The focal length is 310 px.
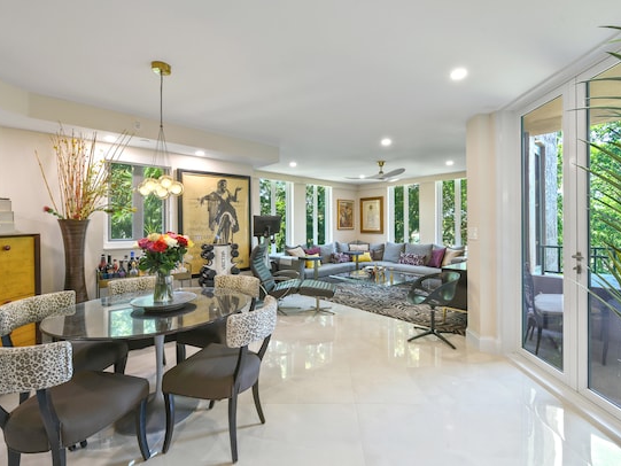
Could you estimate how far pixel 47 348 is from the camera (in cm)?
130

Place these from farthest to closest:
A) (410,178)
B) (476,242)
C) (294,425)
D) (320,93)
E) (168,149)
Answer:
(410,178) > (168,149) > (476,242) > (320,93) > (294,425)

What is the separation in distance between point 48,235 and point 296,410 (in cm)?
309

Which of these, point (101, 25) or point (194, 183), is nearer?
point (101, 25)

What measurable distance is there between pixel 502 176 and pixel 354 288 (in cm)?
369

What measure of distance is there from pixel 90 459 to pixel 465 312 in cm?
391

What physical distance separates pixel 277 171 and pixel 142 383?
18.5 feet

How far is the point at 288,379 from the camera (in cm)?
268

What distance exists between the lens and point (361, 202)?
915 cm

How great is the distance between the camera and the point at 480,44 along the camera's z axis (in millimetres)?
2005

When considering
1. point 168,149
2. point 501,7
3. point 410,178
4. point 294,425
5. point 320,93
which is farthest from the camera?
point 410,178

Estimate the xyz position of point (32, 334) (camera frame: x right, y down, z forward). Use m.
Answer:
(-2.42, 0.89, 2.78)

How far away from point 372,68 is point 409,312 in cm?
342

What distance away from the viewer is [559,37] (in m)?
1.93

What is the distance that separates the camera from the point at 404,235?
822 centimetres

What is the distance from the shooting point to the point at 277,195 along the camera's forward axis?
24.6 ft

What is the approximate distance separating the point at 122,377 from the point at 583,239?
3171 mm

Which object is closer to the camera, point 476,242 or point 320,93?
point 320,93

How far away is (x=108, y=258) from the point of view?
3616 millimetres

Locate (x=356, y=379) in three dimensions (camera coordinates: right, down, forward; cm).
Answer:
(39, 124, 266)

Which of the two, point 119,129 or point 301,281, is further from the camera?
point 301,281

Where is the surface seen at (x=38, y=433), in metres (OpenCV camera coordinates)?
(-1.19, 0.88, 1.39)

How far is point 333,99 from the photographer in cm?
290
